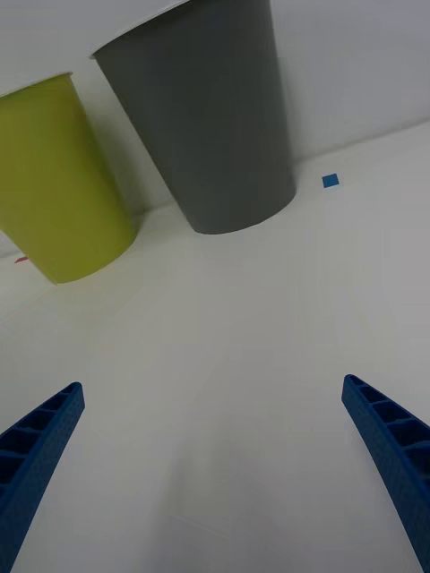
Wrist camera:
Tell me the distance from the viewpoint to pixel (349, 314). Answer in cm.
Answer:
about 26.2 cm
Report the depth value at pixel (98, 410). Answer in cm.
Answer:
about 27.7 cm
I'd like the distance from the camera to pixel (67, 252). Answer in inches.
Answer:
about 18.8 in
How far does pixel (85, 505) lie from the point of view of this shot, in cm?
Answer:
about 21.5 cm
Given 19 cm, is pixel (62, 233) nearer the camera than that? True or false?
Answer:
false
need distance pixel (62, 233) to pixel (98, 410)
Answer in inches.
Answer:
about 10.7 in
